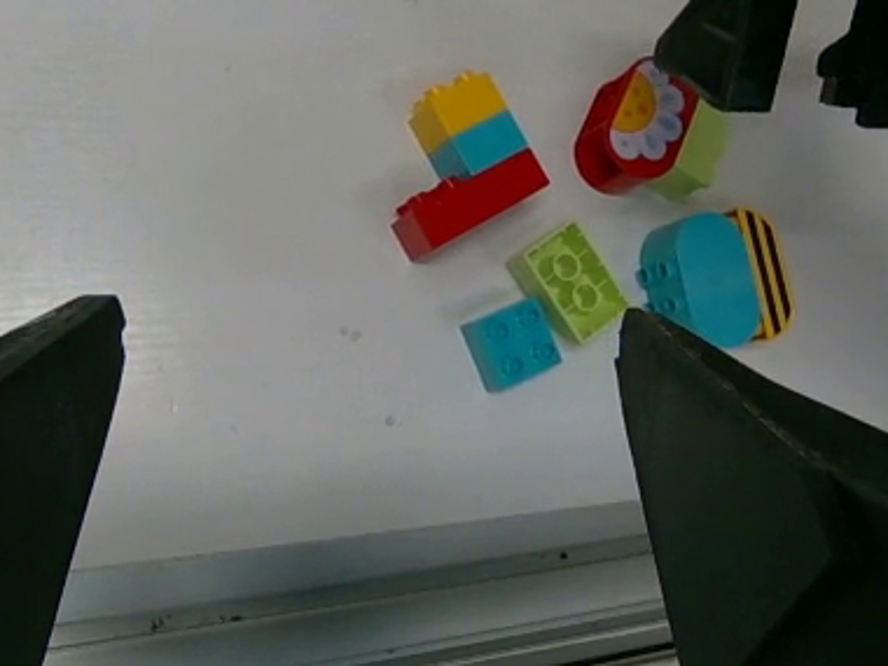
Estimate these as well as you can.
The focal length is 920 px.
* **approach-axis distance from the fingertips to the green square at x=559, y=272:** 163 millimetres
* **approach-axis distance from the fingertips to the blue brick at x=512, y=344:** 128 millimetres
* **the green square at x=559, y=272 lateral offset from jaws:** right 75 millimetres
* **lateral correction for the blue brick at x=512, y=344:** right
